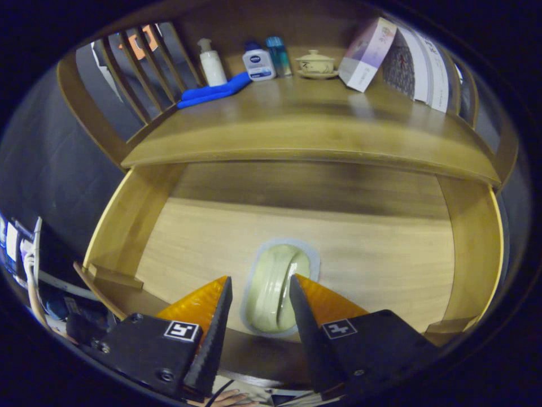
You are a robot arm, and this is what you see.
Query: So how far away from us is the pale green packet located at <275, 285> in this picture in inches?
Result: 7.1in.
Query: Find the depth of the blue cloth located at <213, 92>. Measure in inches.
Result: 11.1in.
Query: Next: depth of the spot at <185, 154> minus depth of the spot at <218, 297>. Measure in inches.
Result: 2.9in.
Query: From the camera's point of view, is the spot at <219, 186> or the countertop located at <313, 128> farther away?
Result: The spot at <219, 186>.
Query: Has the spot at <280, 142> got more than 10in of space between it and the camera? (Y/N)
Result: N.
Query: Where along the depth axis is the spot at <327, 85>, counting from the camera in inches?
Result: 9.8in.
Query: Could you figure out which of the spot at <270, 72> and the spot at <296, 281> is farther away?
Result: The spot at <270, 72>.
